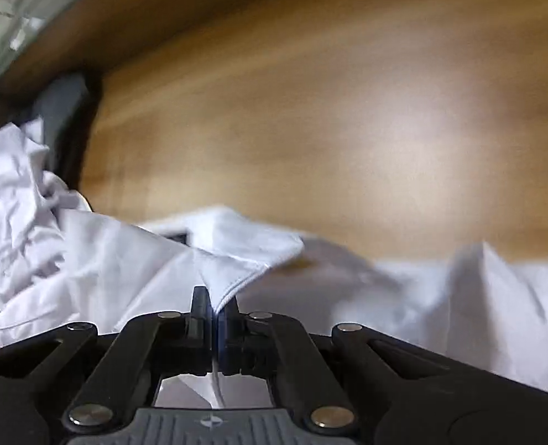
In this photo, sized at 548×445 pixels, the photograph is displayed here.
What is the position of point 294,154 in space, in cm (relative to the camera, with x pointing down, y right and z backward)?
(-5.3, 1.7, -32.4)

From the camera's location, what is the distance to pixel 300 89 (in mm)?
329

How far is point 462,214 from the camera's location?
0.776 feet

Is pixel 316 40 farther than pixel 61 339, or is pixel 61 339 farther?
pixel 316 40

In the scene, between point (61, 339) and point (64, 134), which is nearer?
point (61, 339)

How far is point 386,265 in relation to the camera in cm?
25.9

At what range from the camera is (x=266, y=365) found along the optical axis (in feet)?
0.29

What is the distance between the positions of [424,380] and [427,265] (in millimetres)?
188

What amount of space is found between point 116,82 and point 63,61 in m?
0.11

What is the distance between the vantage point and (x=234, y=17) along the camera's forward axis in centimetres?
39.8

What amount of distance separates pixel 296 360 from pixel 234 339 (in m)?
0.02

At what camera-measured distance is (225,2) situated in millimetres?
405

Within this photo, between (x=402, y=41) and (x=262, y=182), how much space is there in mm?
160

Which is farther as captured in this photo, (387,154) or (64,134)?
(64,134)

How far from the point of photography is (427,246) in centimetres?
24.6

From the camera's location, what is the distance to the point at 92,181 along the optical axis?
53.4 centimetres

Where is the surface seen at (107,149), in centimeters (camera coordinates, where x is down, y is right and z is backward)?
(-9.9, -22.5, -52.1)

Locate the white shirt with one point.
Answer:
(252,257)
